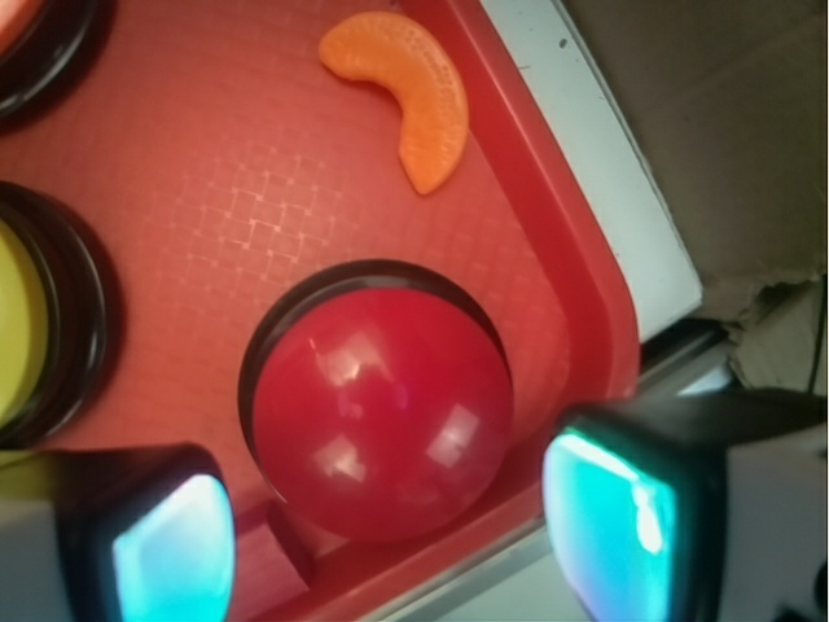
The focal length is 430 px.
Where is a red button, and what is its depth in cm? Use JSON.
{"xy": [378, 408], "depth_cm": 10.8}
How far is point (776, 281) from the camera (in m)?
0.140
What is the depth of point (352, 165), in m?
0.144
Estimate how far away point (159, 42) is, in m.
0.133
